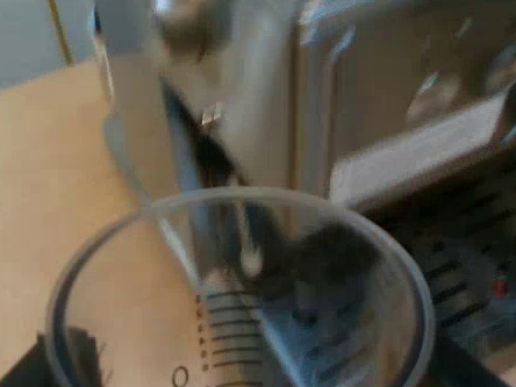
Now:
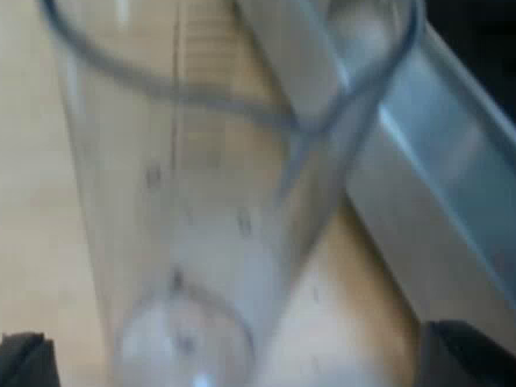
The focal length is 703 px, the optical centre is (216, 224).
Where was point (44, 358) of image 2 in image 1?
on the gripper
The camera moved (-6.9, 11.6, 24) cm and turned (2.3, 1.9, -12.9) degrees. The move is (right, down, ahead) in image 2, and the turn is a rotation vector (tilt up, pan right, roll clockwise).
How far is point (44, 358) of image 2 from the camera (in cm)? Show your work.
Same point in image 1: it moves with the camera, so can't triangulate
Depth: about 11.3 cm
